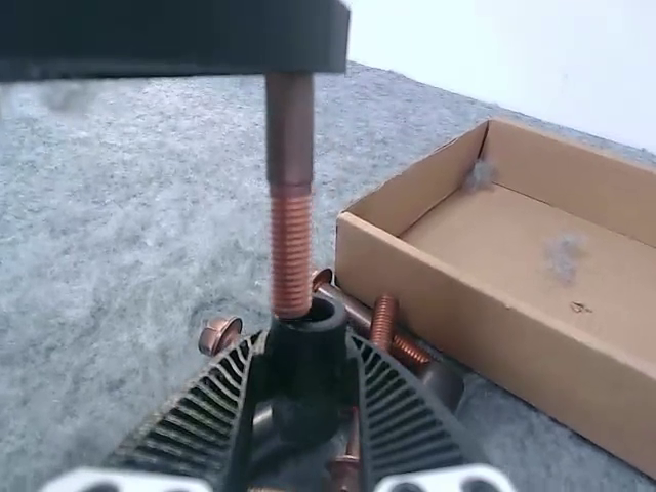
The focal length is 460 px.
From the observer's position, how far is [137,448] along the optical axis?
78mm

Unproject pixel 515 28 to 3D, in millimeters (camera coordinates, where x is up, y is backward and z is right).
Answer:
(176, -373, 142)

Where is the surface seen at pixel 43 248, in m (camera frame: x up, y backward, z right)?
(-0.001, -0.224, -0.142)

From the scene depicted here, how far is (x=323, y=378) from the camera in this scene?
0.361ft

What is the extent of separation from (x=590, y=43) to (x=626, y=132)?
74mm

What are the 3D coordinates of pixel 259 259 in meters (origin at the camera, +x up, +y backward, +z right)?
(-0.007, -0.229, -0.039)

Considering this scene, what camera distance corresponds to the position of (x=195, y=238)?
0.781 ft

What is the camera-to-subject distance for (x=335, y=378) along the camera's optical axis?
0.11m

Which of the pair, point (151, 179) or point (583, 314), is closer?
point (583, 314)

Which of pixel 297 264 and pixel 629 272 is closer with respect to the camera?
pixel 297 264

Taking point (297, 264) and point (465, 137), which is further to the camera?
point (465, 137)

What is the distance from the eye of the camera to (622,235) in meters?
0.26

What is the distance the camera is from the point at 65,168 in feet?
0.92

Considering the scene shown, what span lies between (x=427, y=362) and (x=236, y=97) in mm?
289

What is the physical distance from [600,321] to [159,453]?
20.1 centimetres

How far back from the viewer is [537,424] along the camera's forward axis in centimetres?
16.9

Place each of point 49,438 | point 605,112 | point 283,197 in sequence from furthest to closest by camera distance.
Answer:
1. point 605,112
2. point 49,438
3. point 283,197

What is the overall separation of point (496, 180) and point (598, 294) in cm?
9.9

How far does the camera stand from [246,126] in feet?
1.12

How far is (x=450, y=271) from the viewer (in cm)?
17.1

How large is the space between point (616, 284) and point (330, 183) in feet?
0.54

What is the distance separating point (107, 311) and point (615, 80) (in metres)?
0.38

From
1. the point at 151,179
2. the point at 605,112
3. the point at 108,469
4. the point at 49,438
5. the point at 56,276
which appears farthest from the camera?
the point at 605,112
